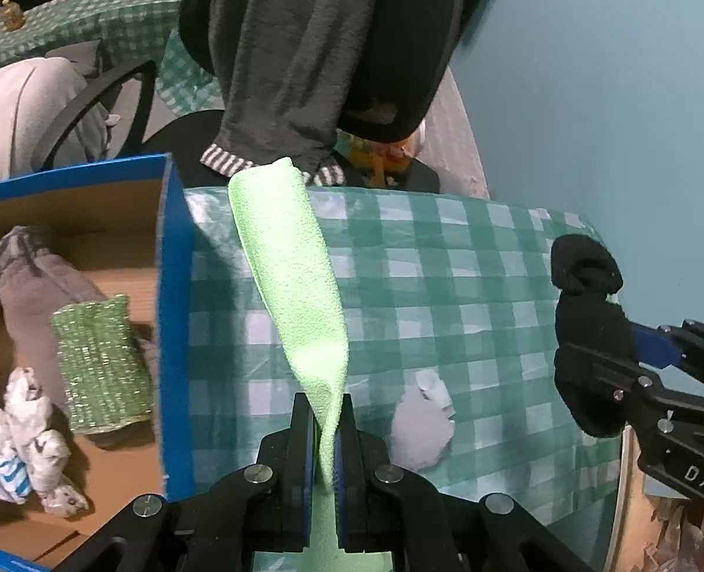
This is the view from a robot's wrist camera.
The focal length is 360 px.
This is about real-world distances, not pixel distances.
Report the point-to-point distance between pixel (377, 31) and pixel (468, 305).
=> Roughly 40.7 centimetres.
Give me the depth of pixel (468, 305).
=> Roughly 35.7 centimetres.
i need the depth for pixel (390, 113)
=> Roughly 51.2 centimetres.
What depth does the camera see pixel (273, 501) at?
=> Roughly 6.9 centimetres.
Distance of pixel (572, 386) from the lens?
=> Roughly 14.3 centimetres.
